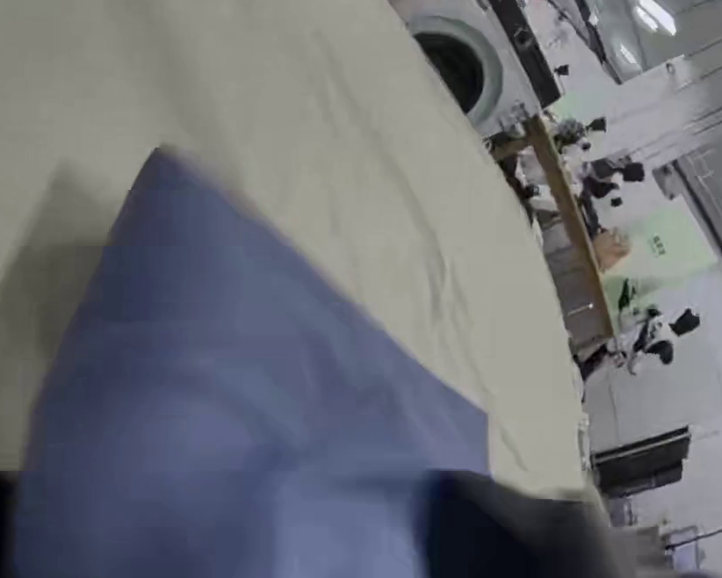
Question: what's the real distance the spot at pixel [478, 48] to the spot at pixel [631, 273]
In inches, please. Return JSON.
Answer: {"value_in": 178.5}

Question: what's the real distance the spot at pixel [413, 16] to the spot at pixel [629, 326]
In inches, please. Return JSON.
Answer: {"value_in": 147.9}

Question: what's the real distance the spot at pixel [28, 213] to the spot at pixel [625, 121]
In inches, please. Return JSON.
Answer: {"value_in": 289.7}

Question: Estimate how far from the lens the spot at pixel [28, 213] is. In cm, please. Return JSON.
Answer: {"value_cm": 11.1}

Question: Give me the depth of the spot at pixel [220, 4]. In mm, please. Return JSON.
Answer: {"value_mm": 243}

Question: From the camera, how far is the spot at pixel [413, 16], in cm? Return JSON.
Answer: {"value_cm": 135.2}

